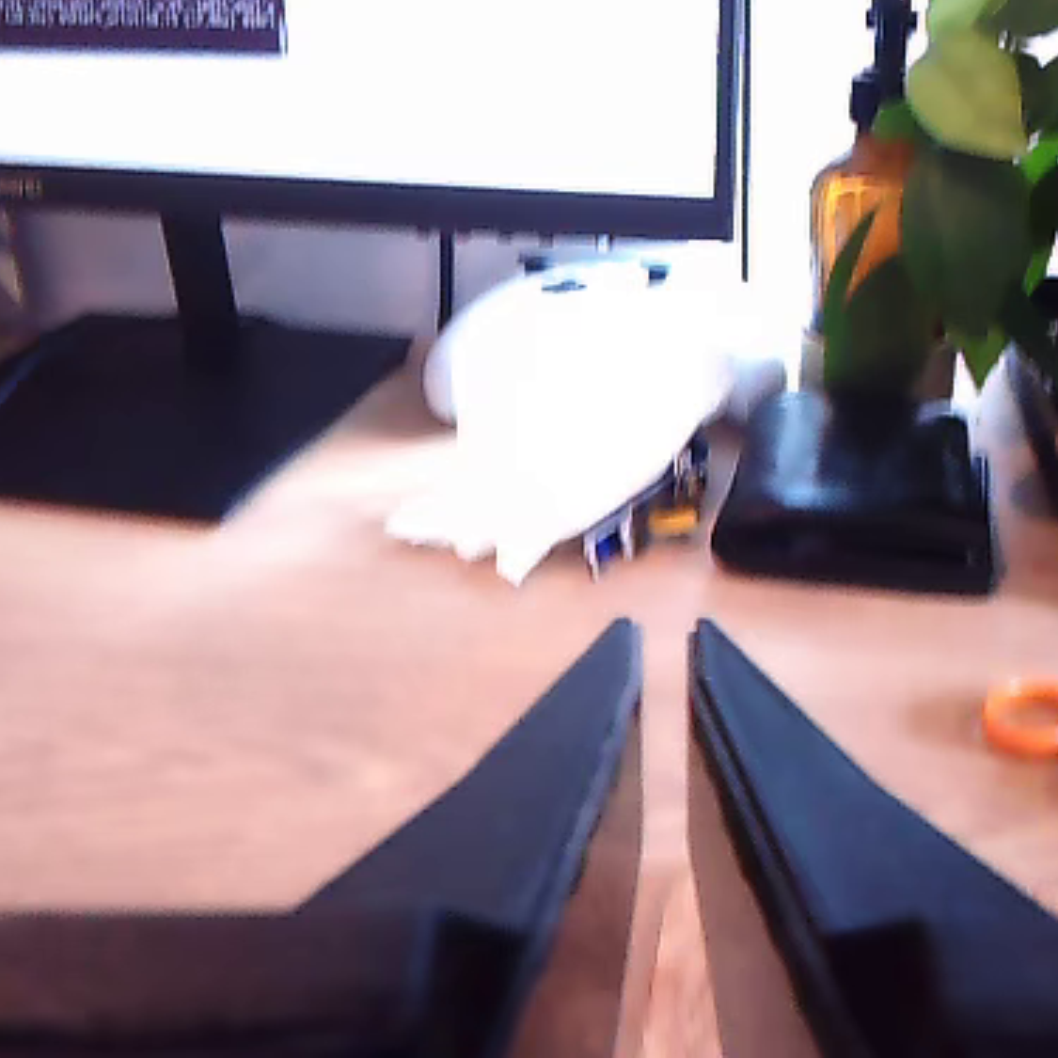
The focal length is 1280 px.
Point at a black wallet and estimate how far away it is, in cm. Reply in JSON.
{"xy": [856, 492], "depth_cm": 44.1}
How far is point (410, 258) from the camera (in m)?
0.640
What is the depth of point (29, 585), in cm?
44.6
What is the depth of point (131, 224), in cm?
65.5
